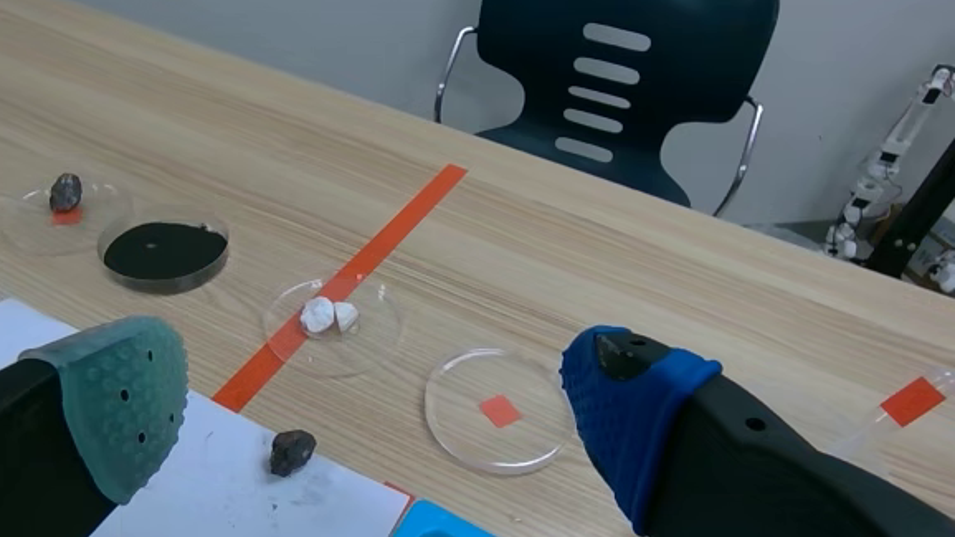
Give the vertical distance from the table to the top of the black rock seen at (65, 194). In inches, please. about 0.9in
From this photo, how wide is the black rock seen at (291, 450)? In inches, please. about 0.8in
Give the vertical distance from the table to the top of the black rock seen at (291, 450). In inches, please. about 0.8in
